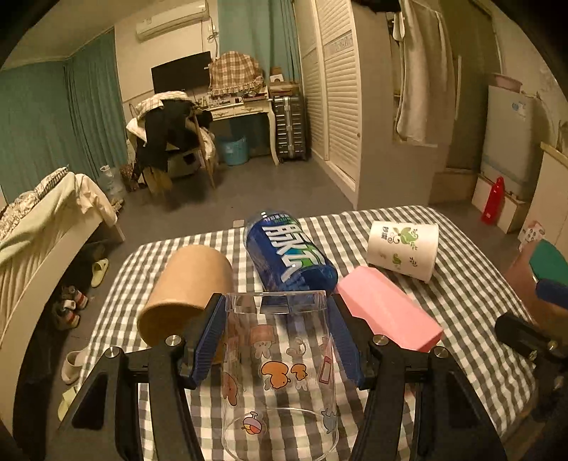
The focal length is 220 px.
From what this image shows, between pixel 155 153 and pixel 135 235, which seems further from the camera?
pixel 135 235

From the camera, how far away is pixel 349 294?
176 millimetres

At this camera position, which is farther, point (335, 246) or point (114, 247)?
point (114, 247)

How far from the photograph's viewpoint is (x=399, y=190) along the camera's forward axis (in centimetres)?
123.8

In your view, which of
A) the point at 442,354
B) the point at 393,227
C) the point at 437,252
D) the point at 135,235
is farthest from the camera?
the point at 135,235

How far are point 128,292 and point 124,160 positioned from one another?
10.426 ft

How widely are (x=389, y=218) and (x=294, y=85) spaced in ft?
6.843

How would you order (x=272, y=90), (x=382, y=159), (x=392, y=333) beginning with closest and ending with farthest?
(x=392, y=333), (x=382, y=159), (x=272, y=90)

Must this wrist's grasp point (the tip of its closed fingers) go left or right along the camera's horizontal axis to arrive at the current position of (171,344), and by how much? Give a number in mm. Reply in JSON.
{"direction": "left", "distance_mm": 40}

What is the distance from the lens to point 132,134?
1311 millimetres

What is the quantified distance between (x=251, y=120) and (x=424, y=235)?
2451mm

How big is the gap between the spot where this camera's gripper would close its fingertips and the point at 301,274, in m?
0.051

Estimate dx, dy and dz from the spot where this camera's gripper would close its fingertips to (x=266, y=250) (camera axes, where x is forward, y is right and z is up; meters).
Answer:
(0.078, -0.009, 0.028)

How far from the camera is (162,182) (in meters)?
1.637

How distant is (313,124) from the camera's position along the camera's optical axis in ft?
6.605

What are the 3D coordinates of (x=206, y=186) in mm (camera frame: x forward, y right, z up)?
(1952, -656, 534)

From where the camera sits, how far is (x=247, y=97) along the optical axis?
181.8 cm

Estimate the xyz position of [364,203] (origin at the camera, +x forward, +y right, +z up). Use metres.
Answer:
(1.284, 0.554, 0.248)

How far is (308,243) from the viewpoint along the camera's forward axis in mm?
202

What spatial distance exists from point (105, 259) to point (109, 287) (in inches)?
11.46

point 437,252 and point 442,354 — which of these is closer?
point 442,354

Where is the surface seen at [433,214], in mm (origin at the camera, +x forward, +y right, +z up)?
(337, 302, 56)

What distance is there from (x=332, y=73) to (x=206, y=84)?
1.487 m

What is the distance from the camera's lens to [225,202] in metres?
1.637

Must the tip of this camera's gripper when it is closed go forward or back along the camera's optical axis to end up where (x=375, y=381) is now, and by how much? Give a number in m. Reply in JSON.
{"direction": "back", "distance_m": 0.075}

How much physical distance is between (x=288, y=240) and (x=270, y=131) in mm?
2122

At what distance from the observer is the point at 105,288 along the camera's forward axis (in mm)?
970
